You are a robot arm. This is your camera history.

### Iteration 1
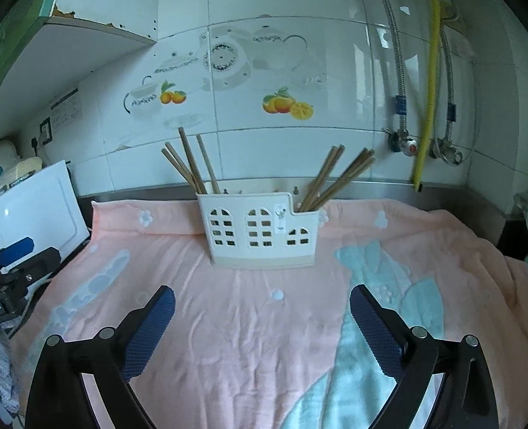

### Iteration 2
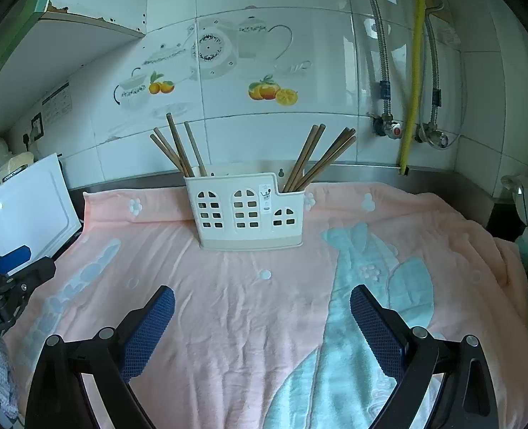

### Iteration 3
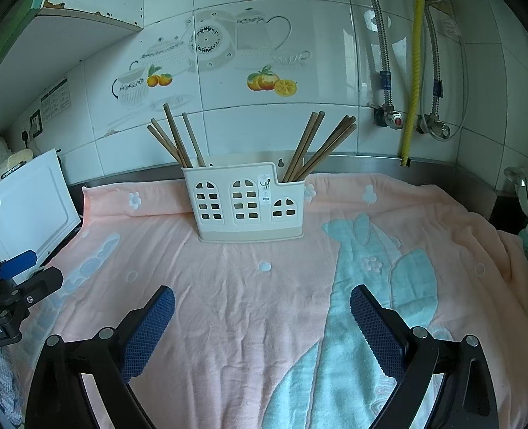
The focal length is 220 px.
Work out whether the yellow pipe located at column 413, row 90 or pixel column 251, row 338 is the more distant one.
The yellow pipe located at column 413, row 90, it's more distant.

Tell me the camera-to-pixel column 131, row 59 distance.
Roughly 13.5 inches from the viewpoint.

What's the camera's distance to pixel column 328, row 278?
Its depth is about 11.7 inches.

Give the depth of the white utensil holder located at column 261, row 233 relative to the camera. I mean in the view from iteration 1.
About 13.8 inches from the camera.

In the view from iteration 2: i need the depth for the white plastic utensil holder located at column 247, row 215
14.1 inches.

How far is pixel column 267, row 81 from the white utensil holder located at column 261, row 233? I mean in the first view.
They're about 11.6 inches apart.

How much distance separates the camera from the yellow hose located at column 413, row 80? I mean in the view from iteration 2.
Maybe 12.5 inches.

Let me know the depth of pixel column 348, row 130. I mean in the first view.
16.0 inches or so.

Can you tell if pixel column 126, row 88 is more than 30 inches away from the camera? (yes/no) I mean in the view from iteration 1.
No

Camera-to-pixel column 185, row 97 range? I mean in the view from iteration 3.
Pixel column 185, row 97 sits about 15.8 inches away.

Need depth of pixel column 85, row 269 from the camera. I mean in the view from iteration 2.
That's 13.5 inches.

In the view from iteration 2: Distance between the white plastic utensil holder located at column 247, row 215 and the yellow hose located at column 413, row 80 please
About 17.7 inches.

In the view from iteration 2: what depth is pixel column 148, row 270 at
13.6 inches from the camera.

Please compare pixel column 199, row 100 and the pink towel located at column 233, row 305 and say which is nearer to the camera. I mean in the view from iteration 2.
The pink towel located at column 233, row 305 is in front.

